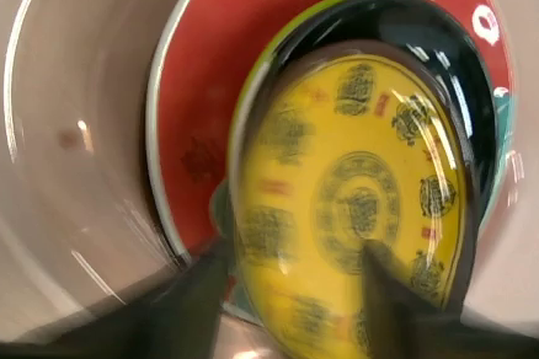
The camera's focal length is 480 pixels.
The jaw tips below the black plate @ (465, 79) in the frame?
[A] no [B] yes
B

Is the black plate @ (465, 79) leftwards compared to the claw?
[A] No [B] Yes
A

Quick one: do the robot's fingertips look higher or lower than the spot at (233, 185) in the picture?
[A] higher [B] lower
B

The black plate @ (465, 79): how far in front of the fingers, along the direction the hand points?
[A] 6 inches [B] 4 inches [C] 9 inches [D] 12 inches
B

